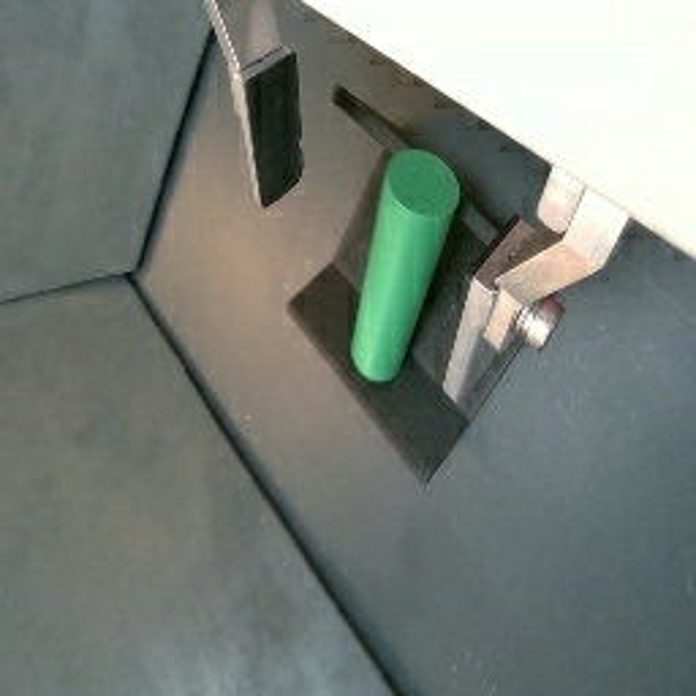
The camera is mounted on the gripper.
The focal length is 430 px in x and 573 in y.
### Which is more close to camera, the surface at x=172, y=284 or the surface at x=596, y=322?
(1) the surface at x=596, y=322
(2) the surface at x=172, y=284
1

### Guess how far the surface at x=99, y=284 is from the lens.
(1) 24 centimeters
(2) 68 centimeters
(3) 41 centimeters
3

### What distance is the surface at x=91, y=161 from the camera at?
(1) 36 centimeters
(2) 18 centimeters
1

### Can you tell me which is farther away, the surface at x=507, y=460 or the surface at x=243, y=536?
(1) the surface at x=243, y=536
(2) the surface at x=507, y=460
1

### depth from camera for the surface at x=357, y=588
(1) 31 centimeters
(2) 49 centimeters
1

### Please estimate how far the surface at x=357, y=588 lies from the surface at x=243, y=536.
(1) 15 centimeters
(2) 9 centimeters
2

